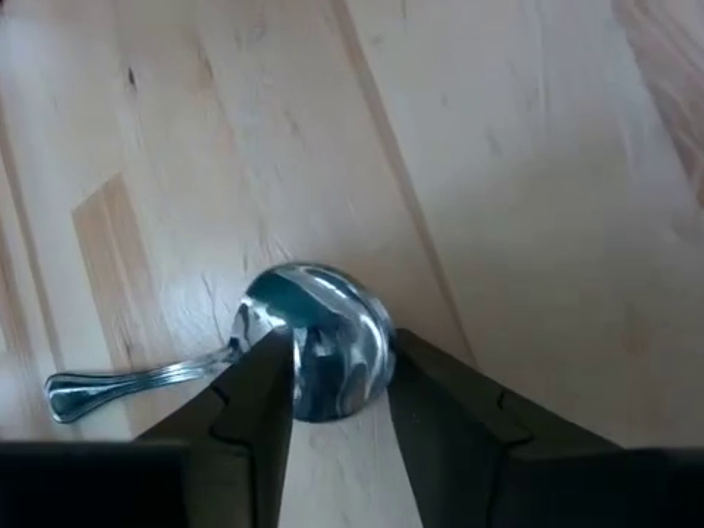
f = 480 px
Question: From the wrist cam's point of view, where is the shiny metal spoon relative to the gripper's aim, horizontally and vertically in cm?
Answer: 1 centimeter left and 1 centimeter up should do it.

